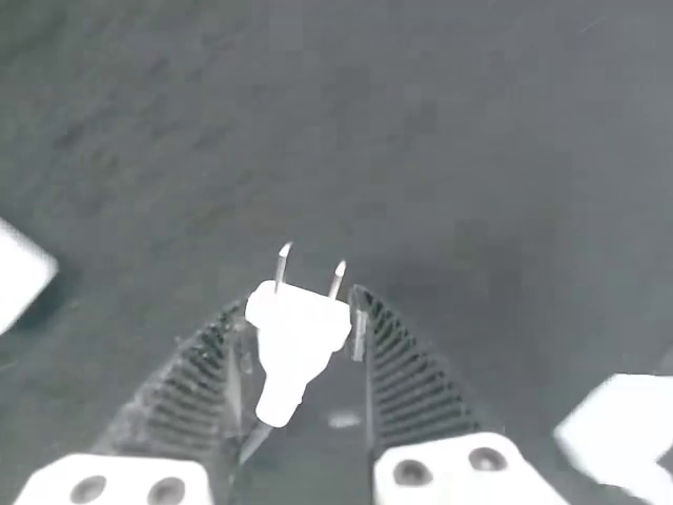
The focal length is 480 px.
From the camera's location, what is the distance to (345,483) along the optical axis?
8.15 inches

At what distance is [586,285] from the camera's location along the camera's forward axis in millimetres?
235

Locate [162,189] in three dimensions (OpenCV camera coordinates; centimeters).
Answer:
(-6.3, -2.1, 17.8)

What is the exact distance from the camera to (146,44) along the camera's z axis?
0.567 feet

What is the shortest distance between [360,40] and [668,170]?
0.171 metres

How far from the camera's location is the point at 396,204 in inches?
8.05

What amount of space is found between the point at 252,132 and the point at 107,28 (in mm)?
60

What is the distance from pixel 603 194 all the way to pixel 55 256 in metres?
0.240

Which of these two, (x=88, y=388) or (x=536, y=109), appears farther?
(x=536, y=109)

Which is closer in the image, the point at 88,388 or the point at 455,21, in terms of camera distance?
the point at 88,388

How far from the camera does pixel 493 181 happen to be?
21.6 centimetres

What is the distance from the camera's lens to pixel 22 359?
170 mm

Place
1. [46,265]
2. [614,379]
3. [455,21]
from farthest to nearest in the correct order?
[614,379] → [455,21] → [46,265]

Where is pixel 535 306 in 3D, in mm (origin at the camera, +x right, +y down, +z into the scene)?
(98, 29, 228)

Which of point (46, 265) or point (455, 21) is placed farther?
point (455, 21)

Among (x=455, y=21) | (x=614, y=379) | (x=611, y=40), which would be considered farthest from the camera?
(x=614, y=379)

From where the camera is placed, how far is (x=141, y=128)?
175 mm

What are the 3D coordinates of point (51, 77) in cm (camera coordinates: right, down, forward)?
(-9.6, -5.8, 16.5)

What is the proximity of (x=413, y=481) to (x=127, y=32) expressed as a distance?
171 millimetres

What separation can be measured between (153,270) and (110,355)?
34mm

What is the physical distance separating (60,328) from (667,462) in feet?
0.864

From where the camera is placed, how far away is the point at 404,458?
0.248 ft

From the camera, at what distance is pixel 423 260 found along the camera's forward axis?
0.689 ft
